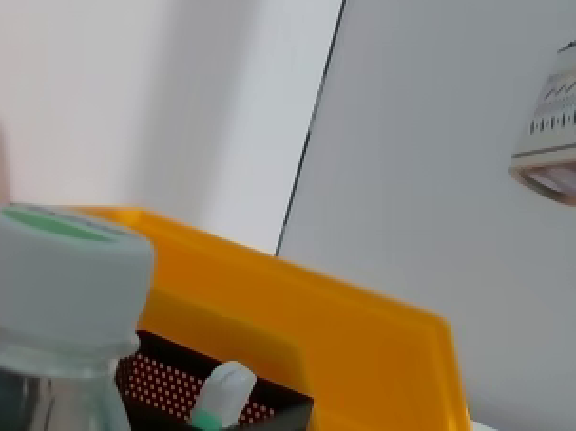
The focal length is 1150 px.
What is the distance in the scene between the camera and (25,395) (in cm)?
19.3

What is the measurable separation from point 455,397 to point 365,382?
0.133 ft

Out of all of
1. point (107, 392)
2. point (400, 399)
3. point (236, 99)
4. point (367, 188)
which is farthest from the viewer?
point (367, 188)

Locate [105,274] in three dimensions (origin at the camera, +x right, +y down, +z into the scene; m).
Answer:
(-0.030, 0.010, 0.189)

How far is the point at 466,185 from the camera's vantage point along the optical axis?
0.85m

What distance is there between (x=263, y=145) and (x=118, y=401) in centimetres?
61.9

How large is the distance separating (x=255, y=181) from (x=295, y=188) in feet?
0.24

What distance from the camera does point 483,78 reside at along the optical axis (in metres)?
0.84

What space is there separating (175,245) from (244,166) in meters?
0.24

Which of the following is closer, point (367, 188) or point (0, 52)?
point (0, 52)

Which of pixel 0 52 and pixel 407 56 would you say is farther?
pixel 407 56

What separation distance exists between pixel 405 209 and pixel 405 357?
0.36 metres

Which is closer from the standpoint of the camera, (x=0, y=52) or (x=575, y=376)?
(x=0, y=52)

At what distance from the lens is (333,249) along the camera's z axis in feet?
2.92

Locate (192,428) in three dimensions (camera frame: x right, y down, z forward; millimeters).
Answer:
(-27, 60, 321)

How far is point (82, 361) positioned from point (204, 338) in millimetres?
223

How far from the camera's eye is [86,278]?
7.37 inches

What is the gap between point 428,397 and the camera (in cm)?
51.0

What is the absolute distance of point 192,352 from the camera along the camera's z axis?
1.311 feet

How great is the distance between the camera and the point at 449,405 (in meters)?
0.51

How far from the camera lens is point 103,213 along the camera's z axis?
570 mm

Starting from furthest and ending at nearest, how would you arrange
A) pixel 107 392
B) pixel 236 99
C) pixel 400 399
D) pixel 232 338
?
pixel 236 99 > pixel 400 399 > pixel 232 338 > pixel 107 392

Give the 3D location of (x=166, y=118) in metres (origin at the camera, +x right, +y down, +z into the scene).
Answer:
(-0.073, -0.058, 0.692)
